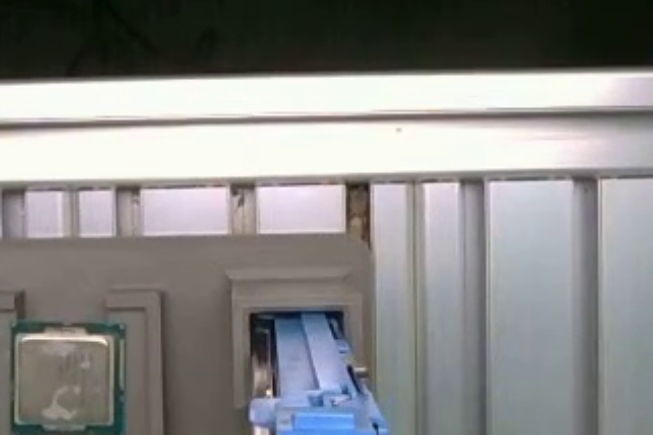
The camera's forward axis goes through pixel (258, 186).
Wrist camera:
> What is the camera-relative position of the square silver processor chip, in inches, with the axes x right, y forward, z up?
(-2.4, 10.1, -2.5)
